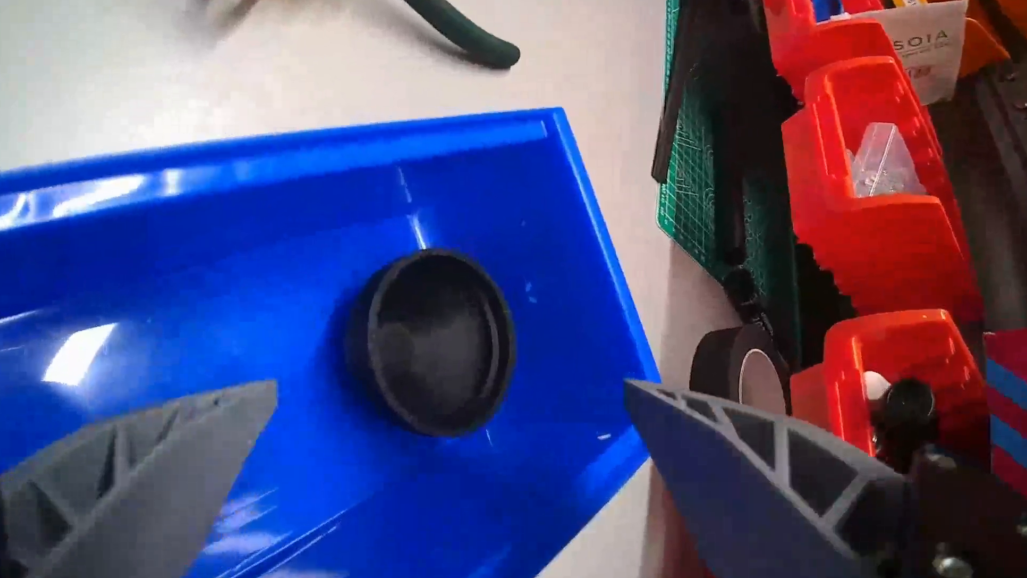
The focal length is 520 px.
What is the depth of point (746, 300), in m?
0.366
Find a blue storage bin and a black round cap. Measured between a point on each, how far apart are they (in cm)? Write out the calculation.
Blue storage bin: pixel (192, 197), depth ≈ 8.8 cm
Black round cap: pixel (432, 340), depth ≈ 16.7 cm
Difference across the image ≈ 5.5 cm
Depth difference = 16.7 - 8.8 = 7.9 cm
Straight-line distance = √(difference across the image² + depth difference²) = √(5.5² + 7.9²) = 9.6 cm
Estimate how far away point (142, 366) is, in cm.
13.4
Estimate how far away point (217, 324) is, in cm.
15.0
